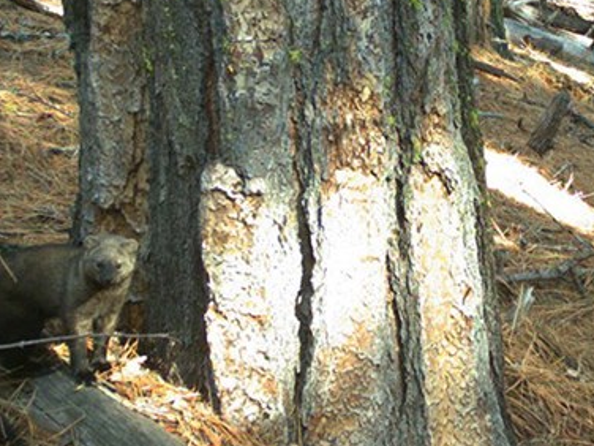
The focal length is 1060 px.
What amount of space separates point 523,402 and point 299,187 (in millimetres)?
1402

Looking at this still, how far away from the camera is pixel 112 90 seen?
12.0 ft

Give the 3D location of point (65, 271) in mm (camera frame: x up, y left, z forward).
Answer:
(-174, 835, 3829)

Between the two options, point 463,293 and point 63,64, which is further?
point 63,64

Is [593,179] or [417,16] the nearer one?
[417,16]

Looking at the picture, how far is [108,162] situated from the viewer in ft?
12.2

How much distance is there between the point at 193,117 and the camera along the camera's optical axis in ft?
11.2

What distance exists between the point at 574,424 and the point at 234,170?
1.75 m

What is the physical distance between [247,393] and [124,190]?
856mm

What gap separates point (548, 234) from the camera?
256 inches

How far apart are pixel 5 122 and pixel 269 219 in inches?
132

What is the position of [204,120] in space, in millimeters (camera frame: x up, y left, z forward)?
(325, 295, 3393)

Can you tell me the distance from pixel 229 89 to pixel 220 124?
0.12m

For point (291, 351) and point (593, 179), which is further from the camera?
point (593, 179)

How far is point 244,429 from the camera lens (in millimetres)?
3454

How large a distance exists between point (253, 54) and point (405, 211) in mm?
701

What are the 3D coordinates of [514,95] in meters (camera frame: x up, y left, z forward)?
(1.25, -2.14, 10.52)

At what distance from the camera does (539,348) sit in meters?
4.62

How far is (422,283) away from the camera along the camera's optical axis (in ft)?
11.5

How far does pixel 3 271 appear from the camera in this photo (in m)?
3.82

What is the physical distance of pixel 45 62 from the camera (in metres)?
7.63
